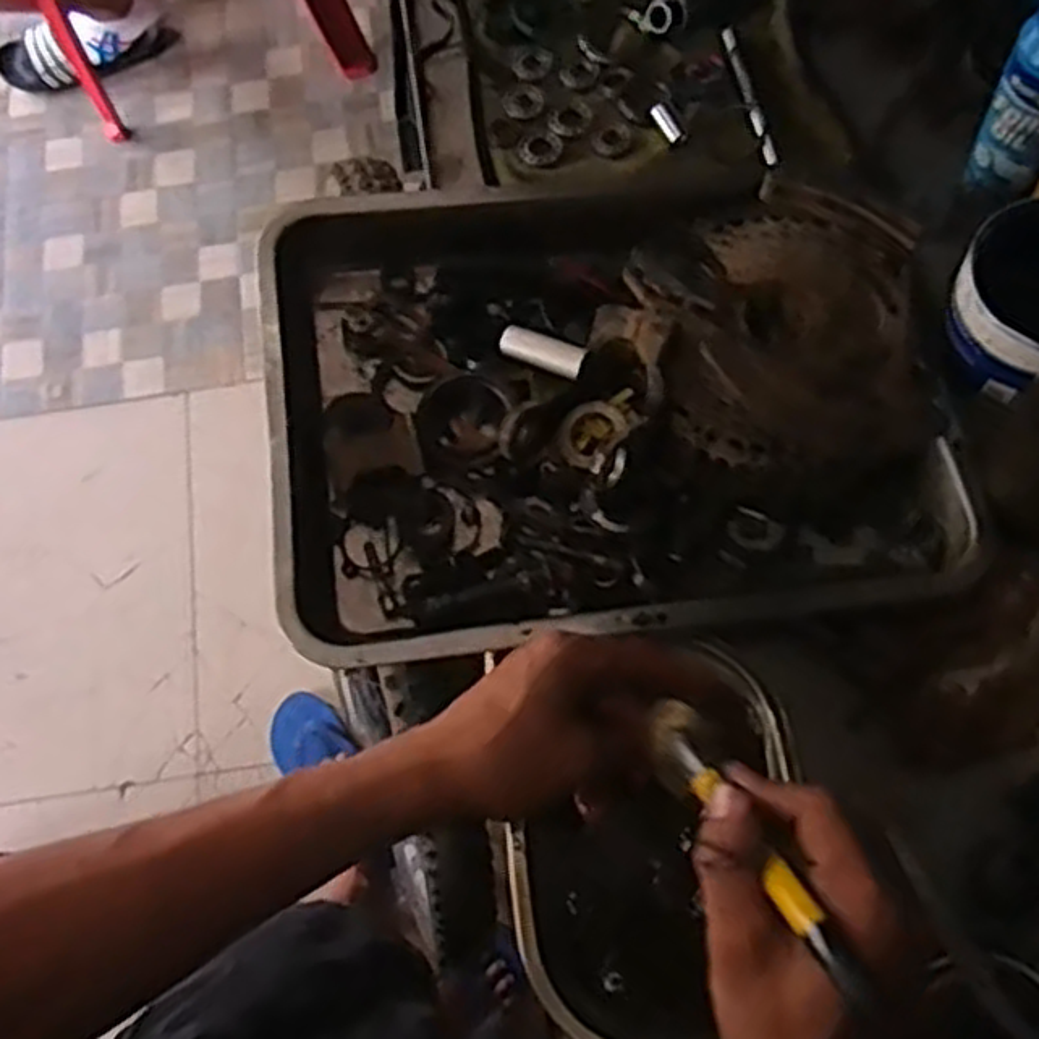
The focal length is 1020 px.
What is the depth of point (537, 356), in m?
0.604
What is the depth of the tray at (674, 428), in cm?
59.9
